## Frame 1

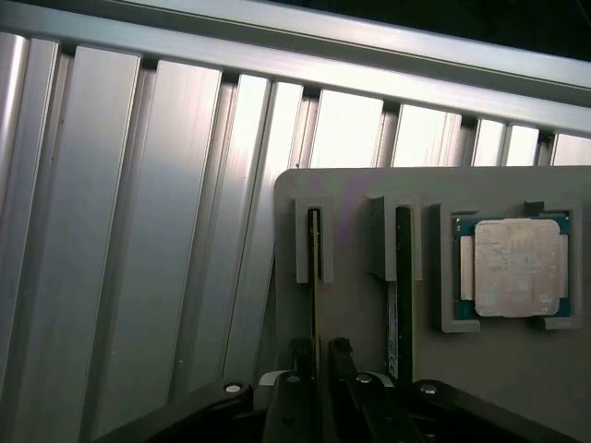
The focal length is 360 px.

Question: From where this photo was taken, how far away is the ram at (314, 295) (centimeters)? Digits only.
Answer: 15.3

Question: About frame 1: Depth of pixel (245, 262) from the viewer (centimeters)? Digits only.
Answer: 17.7

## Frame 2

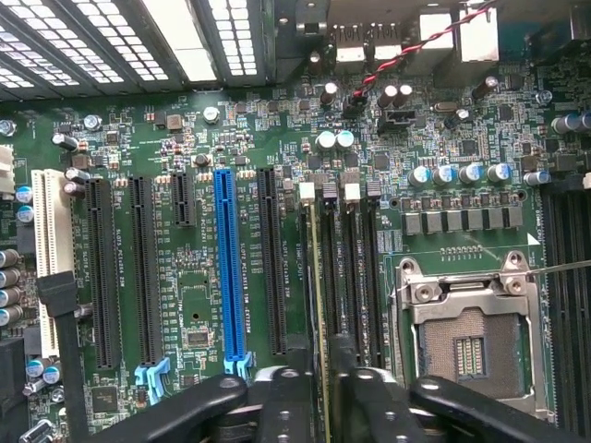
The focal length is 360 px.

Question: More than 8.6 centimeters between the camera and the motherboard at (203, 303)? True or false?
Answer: True.

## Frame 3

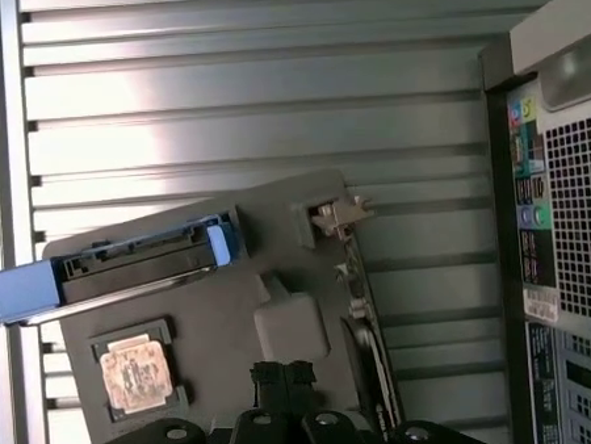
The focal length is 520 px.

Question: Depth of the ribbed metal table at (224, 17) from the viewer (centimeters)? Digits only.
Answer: 36.7

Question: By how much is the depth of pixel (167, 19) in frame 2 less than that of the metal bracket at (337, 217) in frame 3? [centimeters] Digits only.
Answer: 12.6

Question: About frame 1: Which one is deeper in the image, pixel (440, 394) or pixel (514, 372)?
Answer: pixel (514, 372)

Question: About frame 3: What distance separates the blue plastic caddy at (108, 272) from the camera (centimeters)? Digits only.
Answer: 20.8

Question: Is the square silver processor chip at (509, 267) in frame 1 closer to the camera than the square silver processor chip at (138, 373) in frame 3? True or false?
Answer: True.

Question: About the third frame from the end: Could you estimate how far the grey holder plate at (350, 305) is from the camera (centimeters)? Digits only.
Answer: 17.1

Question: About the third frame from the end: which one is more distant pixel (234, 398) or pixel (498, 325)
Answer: pixel (498, 325)

